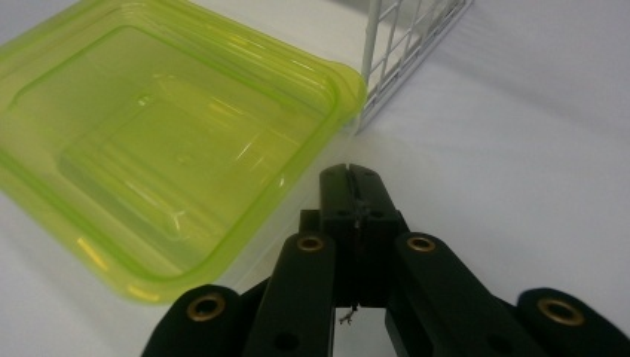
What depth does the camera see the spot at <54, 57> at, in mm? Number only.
208
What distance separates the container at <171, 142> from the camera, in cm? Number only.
17.4
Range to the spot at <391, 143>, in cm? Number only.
17.1
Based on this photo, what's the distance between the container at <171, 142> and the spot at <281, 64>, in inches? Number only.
3.0
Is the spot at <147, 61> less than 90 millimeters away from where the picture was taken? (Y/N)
N
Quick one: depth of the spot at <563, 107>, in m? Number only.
0.176
